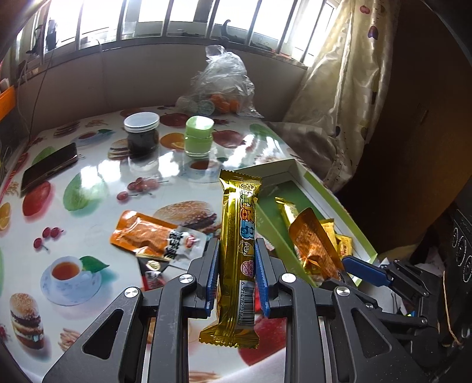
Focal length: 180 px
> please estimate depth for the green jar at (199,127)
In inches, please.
11.6in
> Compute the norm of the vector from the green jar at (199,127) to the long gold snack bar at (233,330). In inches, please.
11.6in
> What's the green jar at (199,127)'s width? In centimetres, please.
5.0cm
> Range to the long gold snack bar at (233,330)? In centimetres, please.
8.4cm
